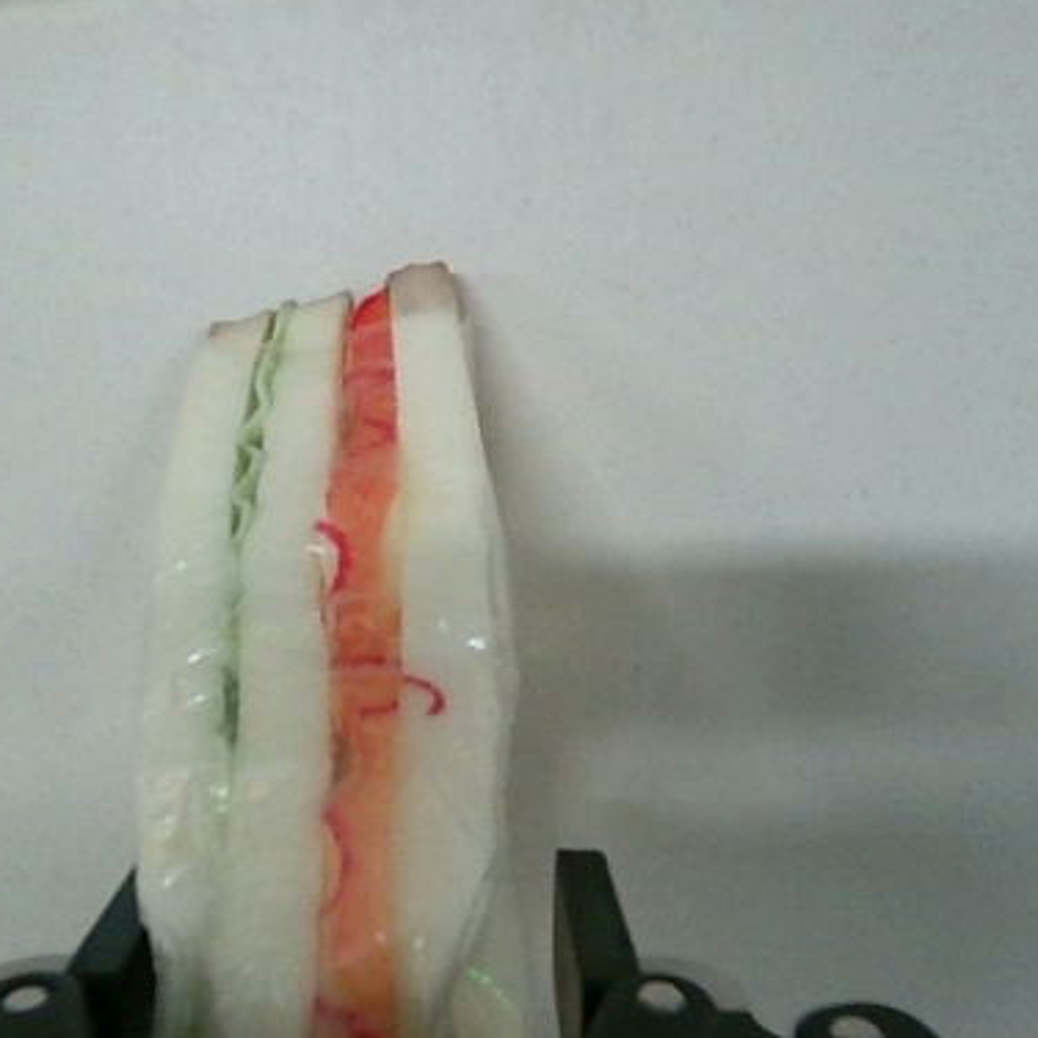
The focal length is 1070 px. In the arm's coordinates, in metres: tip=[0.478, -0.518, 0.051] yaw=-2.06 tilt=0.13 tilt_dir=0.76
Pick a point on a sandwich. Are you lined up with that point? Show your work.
Sandwich: at (329, 677)
Spot straight below the gripper: (380, 895)
Gap right in the picture ≈ -0.001 m
Gap up in the picture ≈ 0.039 m
Picture right, in the arm's axes = (cos(yaw), sin(yaw)) = (cos(-2.06), sin(-2.06)) = (-0.470, -0.883)
Picture up, in the arm's axes = (-sin(yaw), cos(yaw)) = (0.883, -0.470)
Move = gap right × picture right + gap up × picture up = -0.001 × (-0.470, -0.883) + 0.039 × (0.883, -0.470) = (0.035, -0.017) m
Goal = tip + move = (0.478, -0.518) + (0.035, -0.017) = (0.513, -0.535) m
Distance to move = √(0.035² + (-0.017)²) = 0.039 m
Lined up (within 0.02 m)? 0.039 ≥ 0.02, so no
